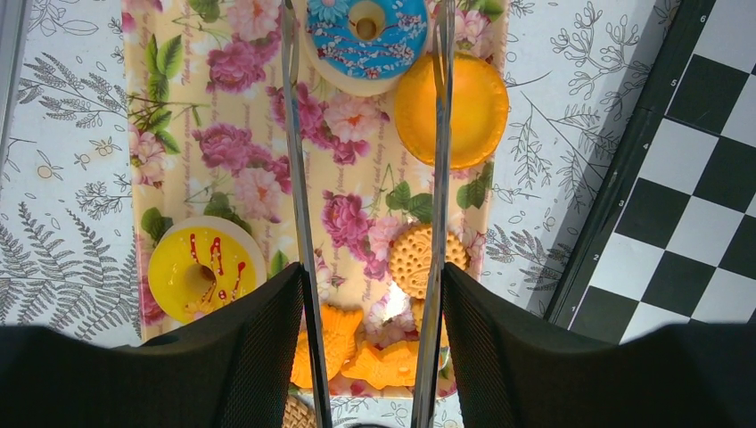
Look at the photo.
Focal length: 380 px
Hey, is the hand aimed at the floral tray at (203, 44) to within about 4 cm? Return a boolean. False
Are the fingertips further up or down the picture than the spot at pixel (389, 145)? Down
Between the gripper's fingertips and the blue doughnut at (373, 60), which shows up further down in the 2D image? The gripper's fingertips
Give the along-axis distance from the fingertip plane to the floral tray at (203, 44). 139 mm
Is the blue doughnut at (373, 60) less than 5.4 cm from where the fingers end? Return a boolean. False
